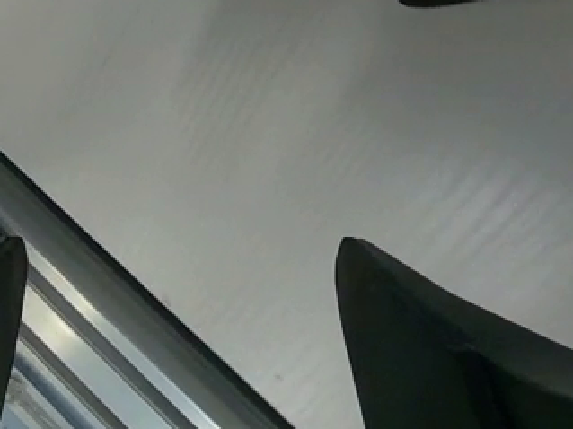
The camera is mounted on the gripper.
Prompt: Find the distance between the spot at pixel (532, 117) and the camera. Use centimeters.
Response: approximately 19.1 cm

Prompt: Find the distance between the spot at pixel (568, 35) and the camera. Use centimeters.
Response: approximately 18.1 cm

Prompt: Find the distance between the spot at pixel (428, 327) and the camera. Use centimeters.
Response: approximately 10.0 cm

